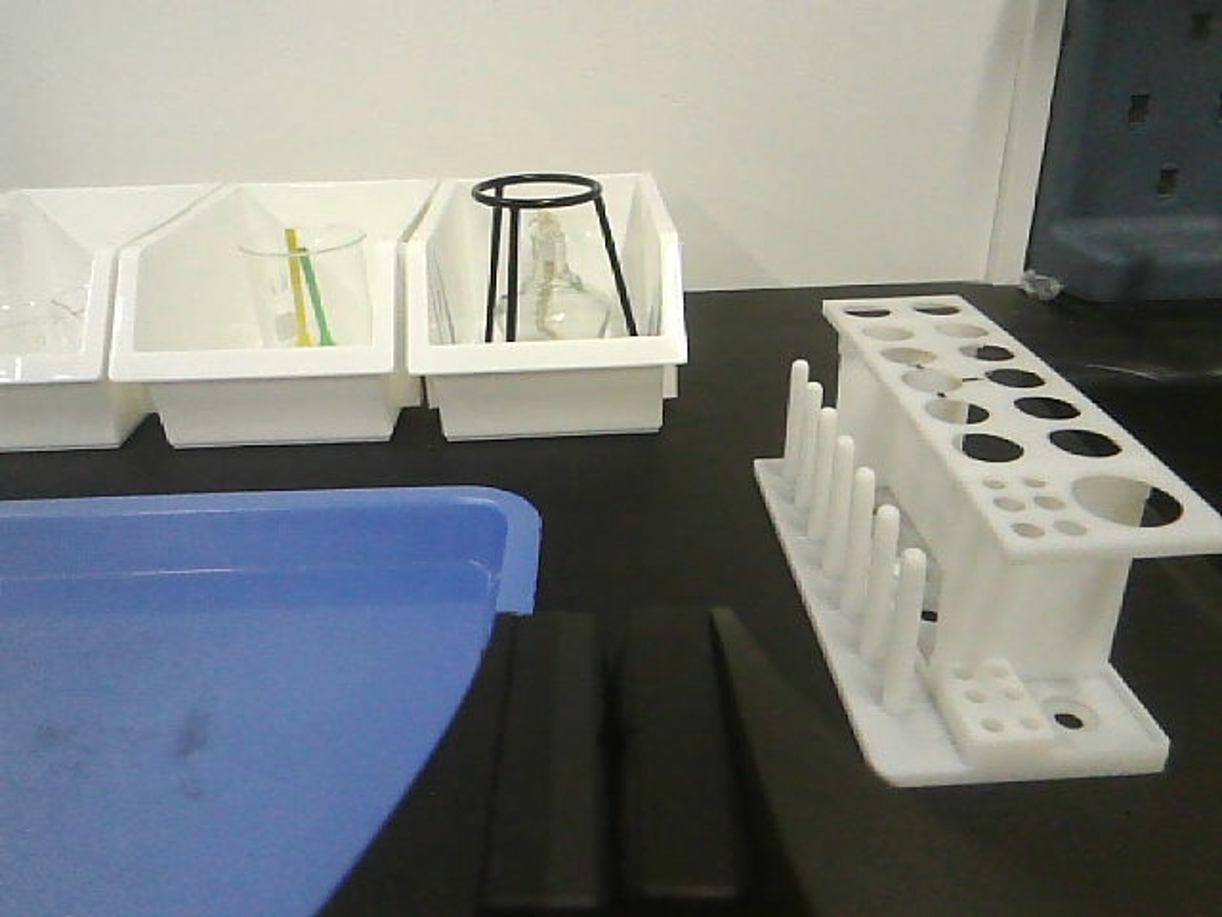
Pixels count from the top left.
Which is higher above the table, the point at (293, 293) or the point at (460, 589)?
It's the point at (293, 293).

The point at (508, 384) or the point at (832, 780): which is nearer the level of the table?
The point at (508, 384) is lower.

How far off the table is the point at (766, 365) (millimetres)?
Its height is 0 mm.

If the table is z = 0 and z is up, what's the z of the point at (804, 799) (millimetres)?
Its height is 192 mm.

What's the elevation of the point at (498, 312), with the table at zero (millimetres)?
It's 57 mm up.

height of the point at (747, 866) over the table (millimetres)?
Its height is 188 mm.

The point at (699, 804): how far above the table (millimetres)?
Its height is 188 mm.

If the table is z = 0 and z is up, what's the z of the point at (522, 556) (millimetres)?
Its height is 31 mm.

